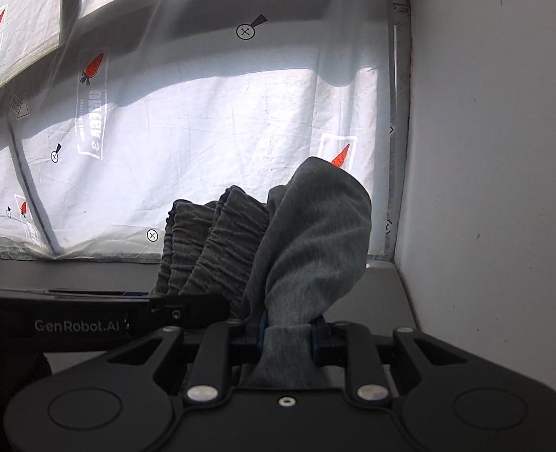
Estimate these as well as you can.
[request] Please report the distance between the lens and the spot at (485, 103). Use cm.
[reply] 19.4cm.
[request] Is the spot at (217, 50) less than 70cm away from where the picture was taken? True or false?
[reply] True.
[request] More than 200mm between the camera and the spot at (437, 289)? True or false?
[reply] True.
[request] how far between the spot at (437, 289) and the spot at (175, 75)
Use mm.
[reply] 500mm.
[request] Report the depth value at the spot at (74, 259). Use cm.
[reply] 64.4cm.
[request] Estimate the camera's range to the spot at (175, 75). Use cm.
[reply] 40.9cm.
